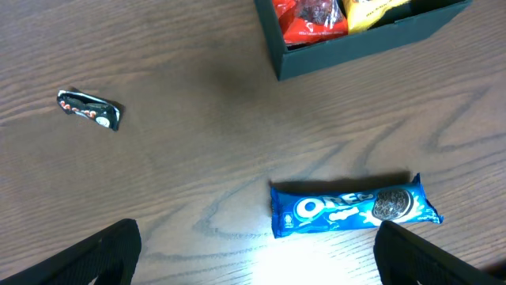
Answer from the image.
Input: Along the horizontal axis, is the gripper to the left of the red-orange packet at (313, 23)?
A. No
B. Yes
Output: B
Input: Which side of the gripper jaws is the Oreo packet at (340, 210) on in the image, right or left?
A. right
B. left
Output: A
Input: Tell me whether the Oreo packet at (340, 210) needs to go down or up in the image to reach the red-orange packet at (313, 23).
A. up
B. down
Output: A
